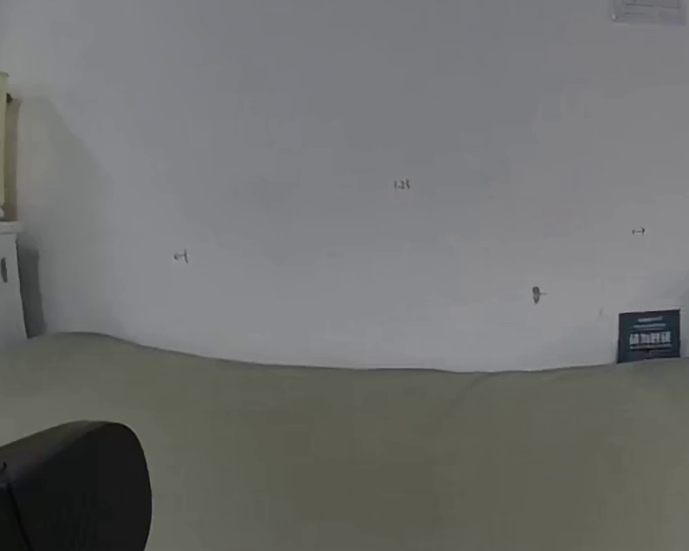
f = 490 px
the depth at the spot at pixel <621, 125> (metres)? About 1.060 metres.
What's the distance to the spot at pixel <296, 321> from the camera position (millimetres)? Around 1335 millimetres.
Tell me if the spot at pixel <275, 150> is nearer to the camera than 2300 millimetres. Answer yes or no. yes
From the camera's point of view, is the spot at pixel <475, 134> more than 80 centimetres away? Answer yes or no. yes
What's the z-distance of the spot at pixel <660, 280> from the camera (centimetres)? It's about 110.1 centimetres away.
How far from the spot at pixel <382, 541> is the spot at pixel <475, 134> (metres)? That's roughly 0.938 metres.
